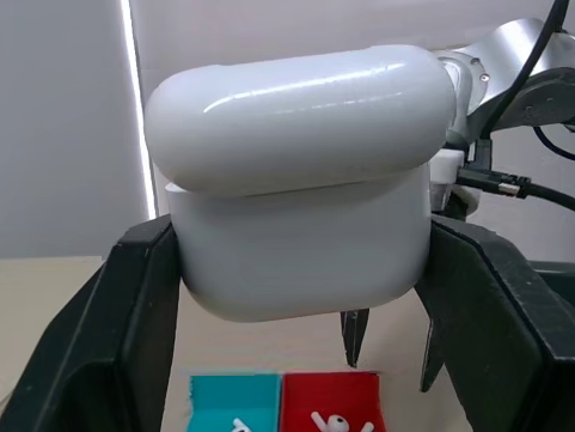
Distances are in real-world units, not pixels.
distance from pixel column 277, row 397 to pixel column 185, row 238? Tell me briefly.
28.6 centimetres
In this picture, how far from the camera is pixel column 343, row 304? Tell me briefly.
The camera is 9.3 centimetres from pixel column 343, row 304.
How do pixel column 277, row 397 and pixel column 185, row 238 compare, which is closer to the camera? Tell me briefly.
I'd say pixel column 185, row 238.
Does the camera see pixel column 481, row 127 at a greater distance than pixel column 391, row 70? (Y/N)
Y.
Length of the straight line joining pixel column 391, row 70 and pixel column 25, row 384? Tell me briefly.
Straight line: 7.0 centimetres.
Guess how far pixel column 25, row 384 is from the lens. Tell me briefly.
5.8 centimetres from the camera.
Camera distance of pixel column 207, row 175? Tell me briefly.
That's 7.5 centimetres.
